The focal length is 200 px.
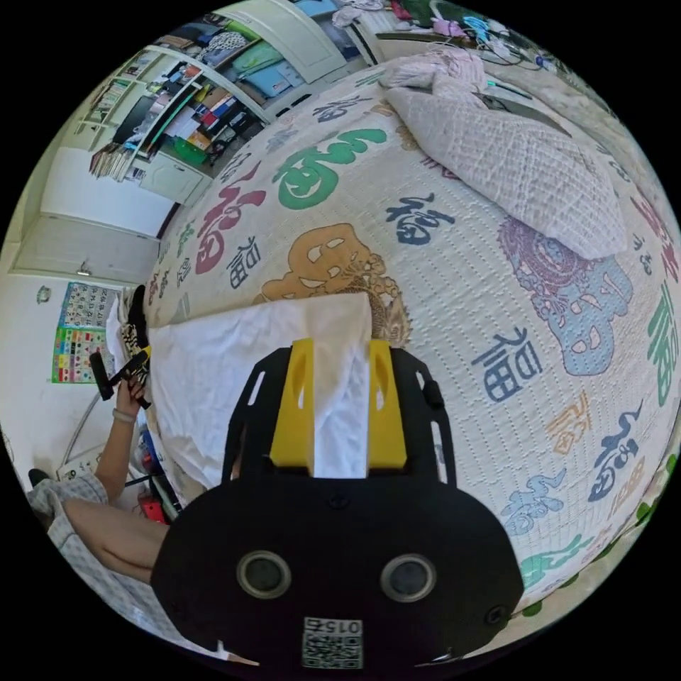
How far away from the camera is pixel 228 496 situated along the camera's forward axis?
4.3 cm

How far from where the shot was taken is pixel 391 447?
6.1 cm

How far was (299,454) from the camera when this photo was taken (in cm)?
6.0

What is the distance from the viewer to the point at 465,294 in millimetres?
115

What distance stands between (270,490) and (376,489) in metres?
0.029

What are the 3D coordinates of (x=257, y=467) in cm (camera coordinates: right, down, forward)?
(-2.7, 4.0, 5.5)

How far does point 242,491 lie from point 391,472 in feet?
0.153

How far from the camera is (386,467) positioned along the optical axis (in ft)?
0.190

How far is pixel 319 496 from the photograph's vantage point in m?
0.045

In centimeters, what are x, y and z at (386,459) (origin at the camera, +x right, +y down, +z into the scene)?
(1.6, 3.7, 5.9)

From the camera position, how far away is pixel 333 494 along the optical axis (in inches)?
1.79

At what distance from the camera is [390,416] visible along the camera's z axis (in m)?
0.072

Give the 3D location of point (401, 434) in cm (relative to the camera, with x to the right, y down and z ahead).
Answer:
(2.2, 3.2, 6.5)

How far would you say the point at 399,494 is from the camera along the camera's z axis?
45mm
